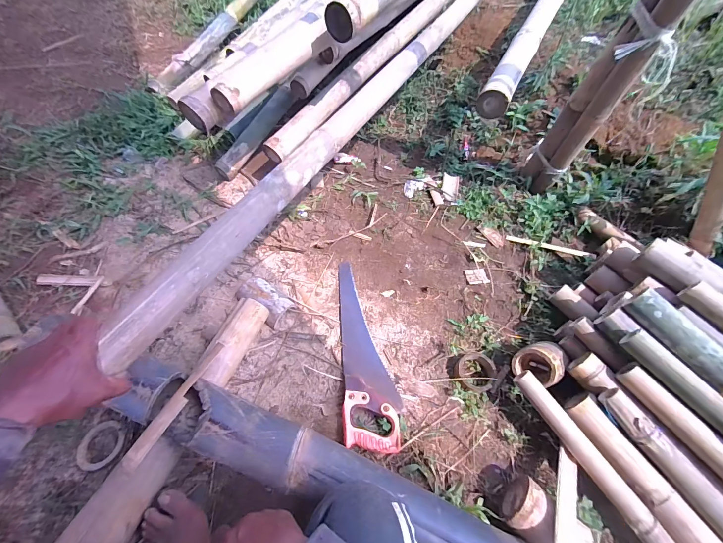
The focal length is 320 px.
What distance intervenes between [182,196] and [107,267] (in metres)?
0.294

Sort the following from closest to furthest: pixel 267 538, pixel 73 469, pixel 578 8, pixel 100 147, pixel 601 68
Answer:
pixel 267 538
pixel 73 469
pixel 601 68
pixel 100 147
pixel 578 8

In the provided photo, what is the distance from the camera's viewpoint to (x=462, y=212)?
99.0 centimetres

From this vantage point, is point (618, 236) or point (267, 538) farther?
point (618, 236)

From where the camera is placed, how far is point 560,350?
0.696 m

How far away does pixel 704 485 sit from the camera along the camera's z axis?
0.515 meters

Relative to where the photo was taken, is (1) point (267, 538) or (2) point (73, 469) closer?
(1) point (267, 538)

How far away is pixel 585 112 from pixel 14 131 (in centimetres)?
172.6

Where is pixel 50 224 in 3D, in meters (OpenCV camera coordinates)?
(-0.882, -0.134, 0.909)

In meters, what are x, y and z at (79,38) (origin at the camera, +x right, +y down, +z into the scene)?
(-1.368, -1.128, 1.553)

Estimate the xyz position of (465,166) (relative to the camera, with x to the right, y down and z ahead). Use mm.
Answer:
(356, -361, 1098)

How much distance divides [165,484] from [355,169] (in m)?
0.961

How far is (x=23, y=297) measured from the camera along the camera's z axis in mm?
777

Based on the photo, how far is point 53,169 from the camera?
39.88 inches

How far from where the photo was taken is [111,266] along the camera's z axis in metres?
0.860

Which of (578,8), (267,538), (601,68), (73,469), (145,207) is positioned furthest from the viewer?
(578,8)

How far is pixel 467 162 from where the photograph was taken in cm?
110.6

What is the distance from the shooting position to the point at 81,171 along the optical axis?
3.397ft

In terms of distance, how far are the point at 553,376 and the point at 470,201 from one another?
1.867 feet

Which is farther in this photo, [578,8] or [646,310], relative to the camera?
[578,8]

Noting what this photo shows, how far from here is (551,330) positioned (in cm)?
79.0

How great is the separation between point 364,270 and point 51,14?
2.306 m

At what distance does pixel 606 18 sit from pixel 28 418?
6.800ft
